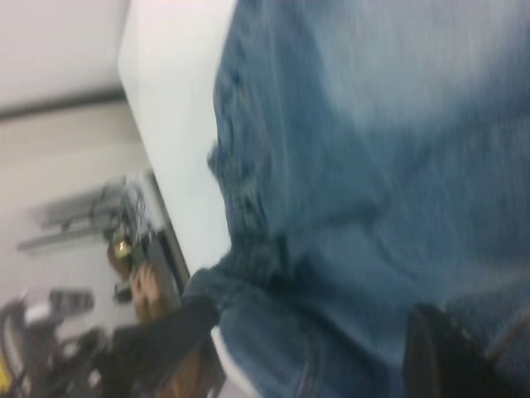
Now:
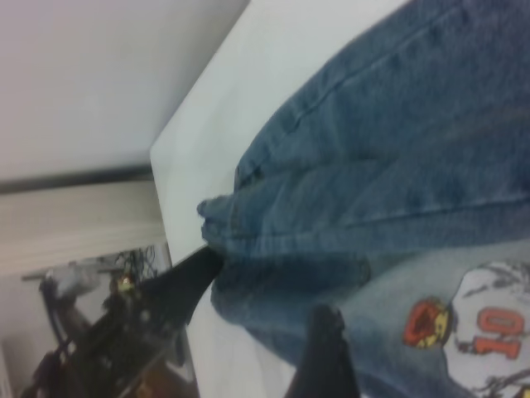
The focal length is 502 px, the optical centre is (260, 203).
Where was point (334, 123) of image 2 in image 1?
out of view
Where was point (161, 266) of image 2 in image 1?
[153, 216]
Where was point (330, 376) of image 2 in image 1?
on the gripper
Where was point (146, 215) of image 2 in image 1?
[126, 140]
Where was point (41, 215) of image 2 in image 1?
[20, 149]
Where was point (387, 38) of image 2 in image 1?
out of view
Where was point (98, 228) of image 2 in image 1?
[79, 157]
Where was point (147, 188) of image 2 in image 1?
[123, 115]
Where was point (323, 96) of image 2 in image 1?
out of view
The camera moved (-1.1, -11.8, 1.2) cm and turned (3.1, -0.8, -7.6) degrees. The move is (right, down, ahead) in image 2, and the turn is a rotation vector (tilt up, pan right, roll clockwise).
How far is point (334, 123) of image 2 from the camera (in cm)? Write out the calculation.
In image 1: out of view, so can't triangulate
Estimated depth ≈ 30.6 cm
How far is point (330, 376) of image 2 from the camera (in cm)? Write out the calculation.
In image 1: it moves with the camera, so can't triangulate
Estimated depth ≈ 9.1 cm
